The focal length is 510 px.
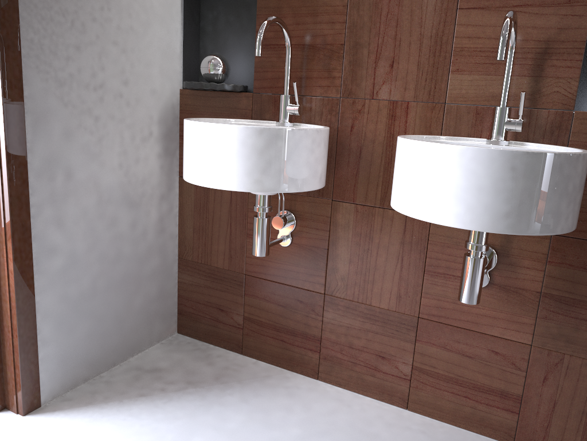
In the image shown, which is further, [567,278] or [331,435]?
[331,435]

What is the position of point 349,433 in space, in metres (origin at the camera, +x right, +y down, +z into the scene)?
(0.17, 0.62, 1.49)

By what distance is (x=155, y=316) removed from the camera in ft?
6.28

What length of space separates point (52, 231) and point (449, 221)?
110 cm

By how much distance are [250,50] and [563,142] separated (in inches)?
41.8

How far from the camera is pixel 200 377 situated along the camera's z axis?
1736 mm

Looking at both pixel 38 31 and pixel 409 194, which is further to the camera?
pixel 38 31

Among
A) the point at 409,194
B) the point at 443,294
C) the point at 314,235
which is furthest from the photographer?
the point at 314,235

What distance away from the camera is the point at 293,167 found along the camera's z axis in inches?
51.7

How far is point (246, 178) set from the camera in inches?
50.8

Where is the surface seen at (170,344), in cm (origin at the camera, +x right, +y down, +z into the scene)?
(-47, 47, 195)

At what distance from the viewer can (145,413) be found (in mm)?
1521

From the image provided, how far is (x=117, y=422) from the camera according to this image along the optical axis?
1470 mm

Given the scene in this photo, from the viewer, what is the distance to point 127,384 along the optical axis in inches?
65.6

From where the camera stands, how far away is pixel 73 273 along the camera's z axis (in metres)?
1.55

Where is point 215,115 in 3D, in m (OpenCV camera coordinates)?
(-0.27, -0.37, 1.78)

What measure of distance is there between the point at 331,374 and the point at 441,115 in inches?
36.2

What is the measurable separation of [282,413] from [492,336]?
666mm

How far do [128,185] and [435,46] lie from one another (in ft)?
3.44

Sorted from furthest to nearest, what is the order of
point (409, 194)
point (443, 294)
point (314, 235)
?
point (314, 235) > point (443, 294) > point (409, 194)

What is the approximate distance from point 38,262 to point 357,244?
0.94 m

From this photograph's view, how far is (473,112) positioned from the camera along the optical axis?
1.37 meters
